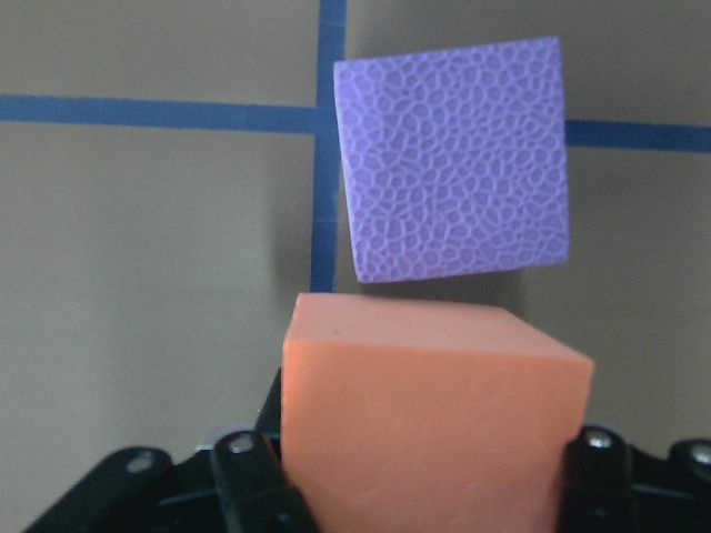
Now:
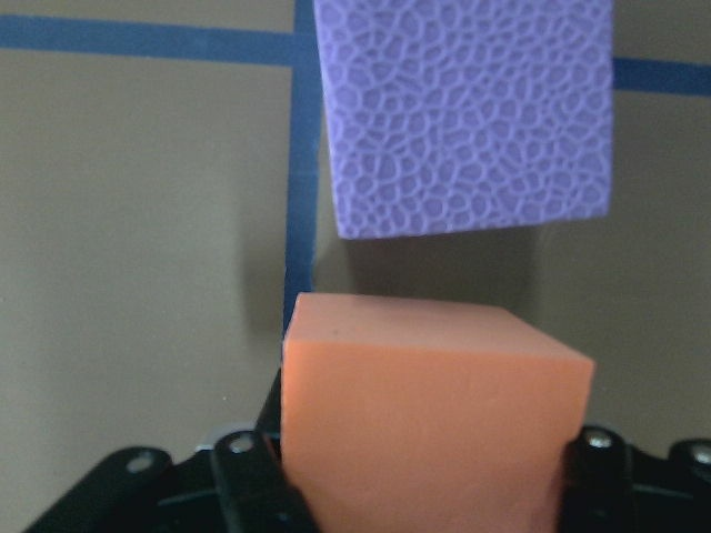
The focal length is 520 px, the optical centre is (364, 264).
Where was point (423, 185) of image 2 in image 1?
[423, 242]
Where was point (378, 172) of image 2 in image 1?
[387, 233]
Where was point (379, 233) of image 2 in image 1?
[389, 278]
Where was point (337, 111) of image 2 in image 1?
[355, 188]
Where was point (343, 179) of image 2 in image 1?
[361, 238]
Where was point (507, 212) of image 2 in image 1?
[488, 261]
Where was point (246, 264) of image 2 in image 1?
[277, 297]
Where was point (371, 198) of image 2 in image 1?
[382, 252]
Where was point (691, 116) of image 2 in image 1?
[652, 166]
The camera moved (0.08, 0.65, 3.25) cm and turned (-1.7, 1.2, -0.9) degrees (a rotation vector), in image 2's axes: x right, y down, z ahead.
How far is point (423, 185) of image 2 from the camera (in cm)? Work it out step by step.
Match in image 1: (423, 242)
Lens distortion: small
Without the rotation = (423, 242) rotated by (1.7, -1.2, 0.9) degrees = (413, 227)
Shift in y = 227 - 185 = 42 px
Pixels from centre = 227 - 264 = -37 px
Depth = (focal length · move down - pixels from centre · move ahead) / shift = (520 · 0.65 - (-37) · 3.25) / 42 = (338 - (-120.25)) / 42 = 458.25 / 42 = 10.9 cm
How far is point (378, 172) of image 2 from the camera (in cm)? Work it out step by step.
Match in image 1: (387, 233)
Lens distortion: small
Without the rotation = (387, 233) rotated by (1.7, -1.2, 0.9) degrees = (377, 218)
Shift in y = 218 - 172 = 46 px
Pixels from centre = 218 - 264 = -46 px
Depth = (focal length · move down - pixels from centre · move ahead) / shift = (520 · 0.65 - (-46) · 3.25) / 46 = (338 - (-149.5)) / 46 = 487.5 / 46 = 10.6 cm
